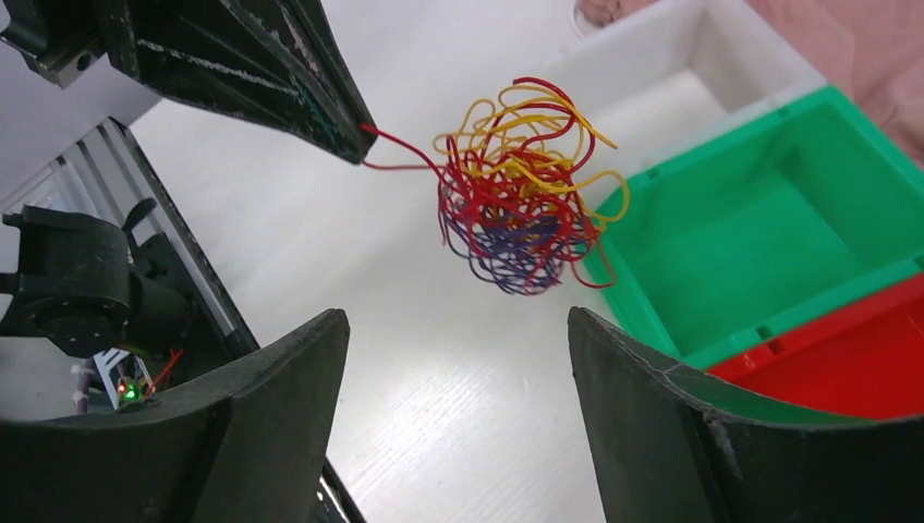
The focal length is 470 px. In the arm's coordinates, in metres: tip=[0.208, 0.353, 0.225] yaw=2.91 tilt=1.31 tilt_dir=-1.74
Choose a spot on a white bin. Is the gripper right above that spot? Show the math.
White bin: pixel (688, 70)
Going straight down, the gripper lands at: (524, 402)
Gap right in the image ≈ 0.158 m
Gap up in the image ≈ 0.272 m
Image right, in the arm's axes = (cos(yaw), sin(yaw)) = (cos(2.91), sin(2.91)) = (-0.973, 0.230)
Image up, in the arm's axes = (-sin(yaw), cos(yaw)) = (-0.230, -0.973)
Move = gap right × image right + gap up × image up = 0.158 × (-0.973, 0.230) + 0.272 × (-0.230, -0.973) = (-0.216, -0.228) m
New position = tip + move = (0.208, 0.353) + (-0.216, -0.228) = (-0.008, 0.125) m
Length of the move = √((-0.216)² + (-0.228)²) = 0.314 m
Lined up (within 0.02 m)? 0.314 ≥ 0.02, so no
